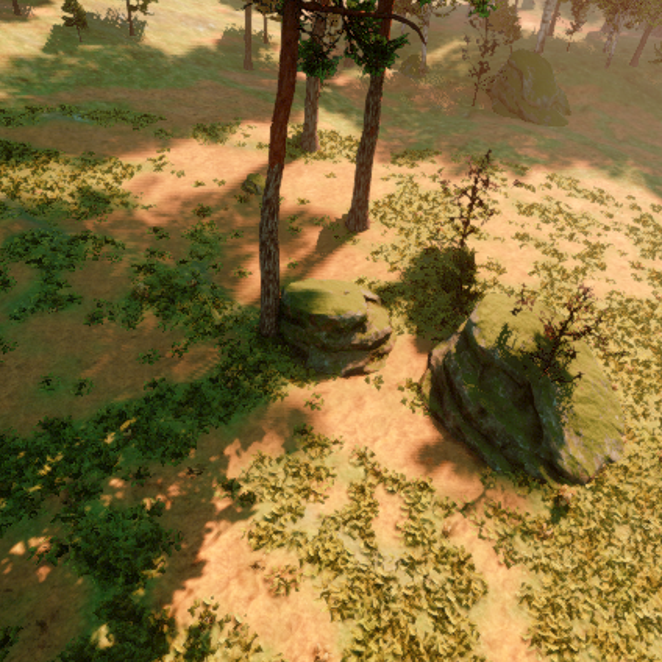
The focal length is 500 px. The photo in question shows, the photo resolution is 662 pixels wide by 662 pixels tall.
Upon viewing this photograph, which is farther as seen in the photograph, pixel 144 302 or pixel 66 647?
pixel 144 302

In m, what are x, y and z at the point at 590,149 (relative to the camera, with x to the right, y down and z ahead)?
(21.70, -15.19, 38.69)

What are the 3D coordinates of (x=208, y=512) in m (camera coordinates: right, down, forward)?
(-3.63, 5.39, 16.18)

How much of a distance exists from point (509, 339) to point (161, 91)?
32869 millimetres

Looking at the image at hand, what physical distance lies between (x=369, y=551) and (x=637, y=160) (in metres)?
38.8

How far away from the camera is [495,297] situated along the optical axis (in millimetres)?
19528

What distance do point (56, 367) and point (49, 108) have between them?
21.9 metres

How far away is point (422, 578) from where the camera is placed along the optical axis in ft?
49.5

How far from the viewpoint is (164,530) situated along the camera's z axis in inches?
616

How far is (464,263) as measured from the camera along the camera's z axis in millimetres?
21323

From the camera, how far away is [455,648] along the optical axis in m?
13.9

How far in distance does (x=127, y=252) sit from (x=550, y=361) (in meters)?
19.3

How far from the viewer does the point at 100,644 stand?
1323cm

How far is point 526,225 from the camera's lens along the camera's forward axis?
2938 cm

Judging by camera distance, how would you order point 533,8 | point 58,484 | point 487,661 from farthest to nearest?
point 533,8
point 58,484
point 487,661

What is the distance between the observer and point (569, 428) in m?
18.0

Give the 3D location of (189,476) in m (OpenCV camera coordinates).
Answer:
(-4.45, 4.55, 17.04)

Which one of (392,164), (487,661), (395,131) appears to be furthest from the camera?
(395,131)

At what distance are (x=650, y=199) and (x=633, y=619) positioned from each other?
28.9 m

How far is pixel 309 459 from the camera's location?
58.3 feet

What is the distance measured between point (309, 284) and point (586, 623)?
15.5m

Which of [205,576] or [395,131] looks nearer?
[205,576]

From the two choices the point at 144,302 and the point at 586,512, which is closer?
the point at 586,512
